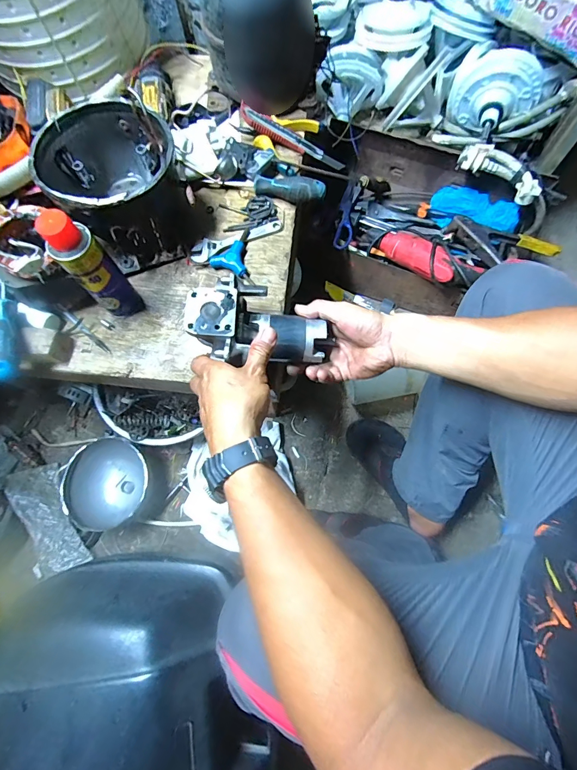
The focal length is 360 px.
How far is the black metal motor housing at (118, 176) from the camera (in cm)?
53.0
